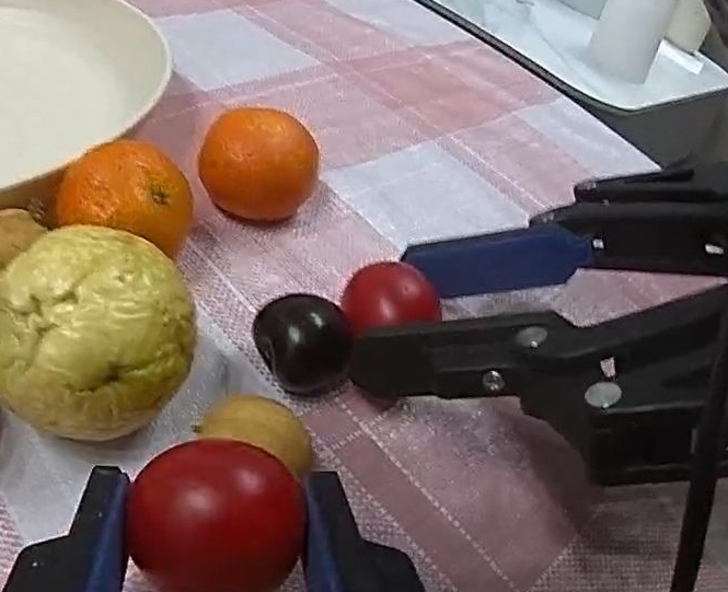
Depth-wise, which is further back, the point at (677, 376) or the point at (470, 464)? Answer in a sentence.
Comparing the point at (470, 464) and the point at (677, 376), the more distant object is the point at (470, 464).
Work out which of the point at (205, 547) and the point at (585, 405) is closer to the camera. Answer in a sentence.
Between the point at (585, 405) and the point at (205, 547), the nearer to the camera turns out to be the point at (205, 547).
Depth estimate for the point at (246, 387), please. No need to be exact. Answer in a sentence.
The point at (246, 387) lies at roughly 175 mm from the camera.
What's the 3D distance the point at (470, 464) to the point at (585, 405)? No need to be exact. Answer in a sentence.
The point at (470, 464) and the point at (585, 405) sit about 62 mm from each other.
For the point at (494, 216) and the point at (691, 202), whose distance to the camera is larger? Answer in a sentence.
Comparing the point at (494, 216) with the point at (691, 202), the object at greater depth is the point at (494, 216).
